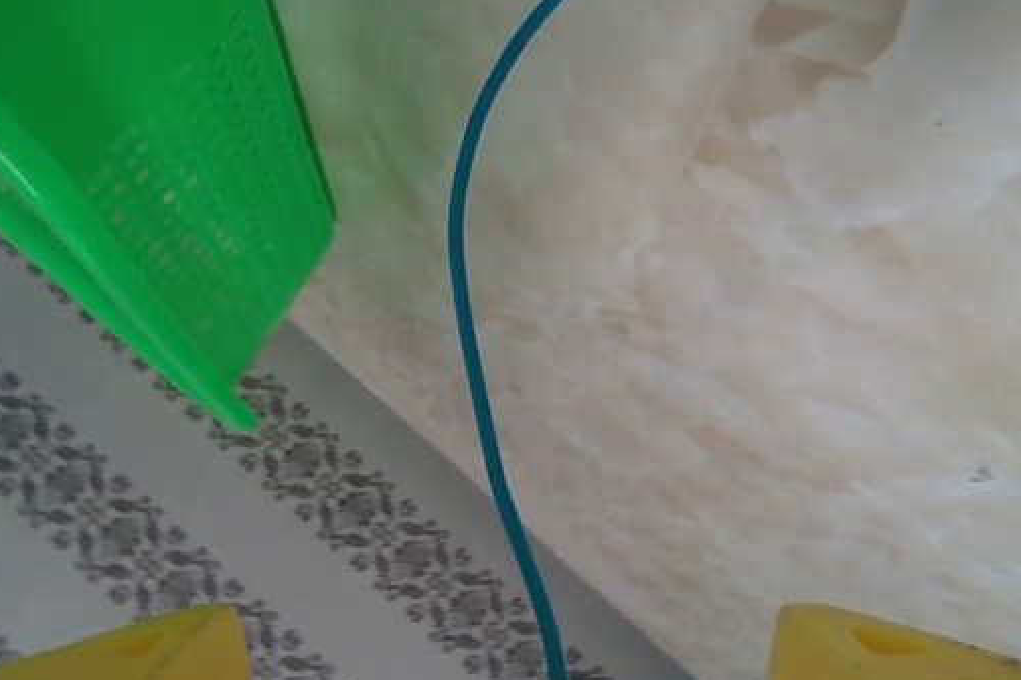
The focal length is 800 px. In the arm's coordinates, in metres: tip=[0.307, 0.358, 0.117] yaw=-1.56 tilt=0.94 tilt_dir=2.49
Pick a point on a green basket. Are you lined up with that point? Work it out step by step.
Green basket: pixel (84, 69)
Where the gripper would land if lowered straight down: (929, 105)
Offset right in the picture: about -0.158 m
Offset up in the picture: about -0.042 m, ignoring height (the point only appears above the landing spot because of the viewpoint)
Picture right, in the arm's axes = (cos(yaw), sin(yaw)) = (cos(-1.56), sin(-1.56)) = (0.011, -1.000)
Picture up, in the arm's axes = (-sin(yaw), cos(yaw)) = (1.000, 0.011)
Move = offset right * picture right + offset up * picture up = -0.158 * (0.011, -1.000) + (-0.042) * (1.000, 0.011) = (-0.044, 0.158) m
Target = tip + move = (0.307, 0.358) + (-0.044, 0.158) = (0.263, 0.516) m
Distance to move = sqrt((-0.044)^2 + 0.158^2) = 0.164 m
Lined up (within 0.02 m)? 0.164 >= 0.02, so no
